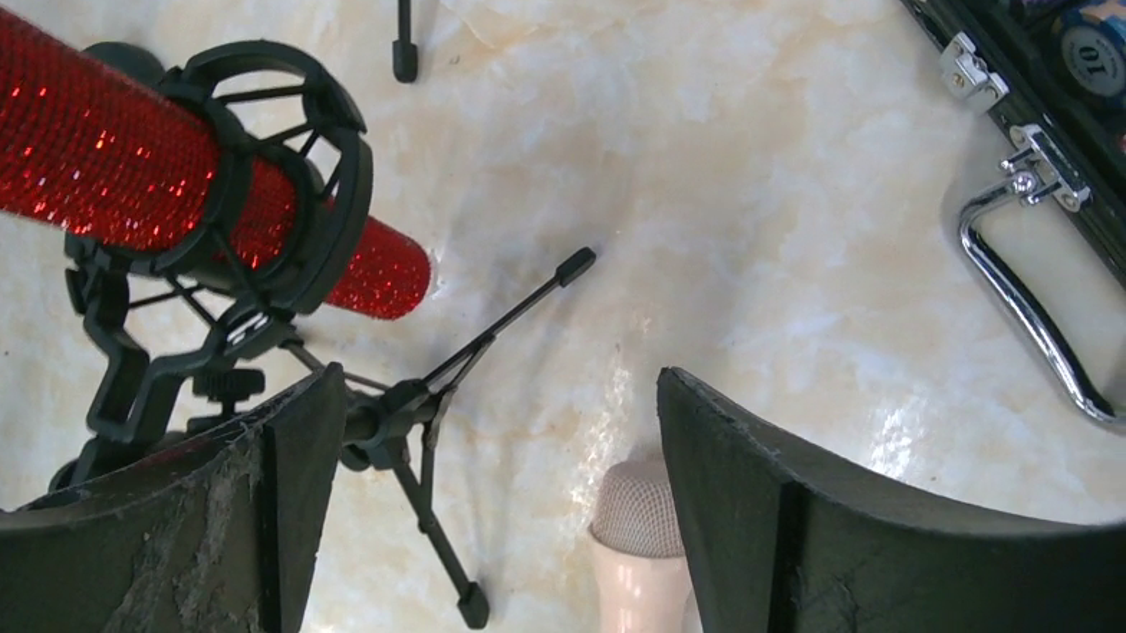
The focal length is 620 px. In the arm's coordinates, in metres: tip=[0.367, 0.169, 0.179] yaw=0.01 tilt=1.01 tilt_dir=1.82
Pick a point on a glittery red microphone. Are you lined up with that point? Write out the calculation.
Glittery red microphone: pixel (53, 144)
Where the gripper would land if lowered straight down: (627, 366)
Gap right in the image ≈ -0.071 m
Gap up in the image ≈ 0.047 m
Image right, in the arm's axes = (cos(yaw), sin(yaw)) = (cos(0.01), sin(0.01)) = (1.000, 0.010)
Image up, in the arm's axes = (-sin(yaw), cos(yaw)) = (-0.010, 1.000)
Move = gap right * image right + gap up * image up = -0.071 * (1.000, 0.010) + 0.047 * (-0.010, 1.000) = (-0.071, 0.046) m
Target = tip + move = (0.367, 0.169) + (-0.071, 0.046) = (0.296, 0.215) m
Length of the move = sqrt((-0.071)^2 + 0.046^2) = 0.085 m
Lined up (within 0.02 m)? 0.085 >= 0.02, so no
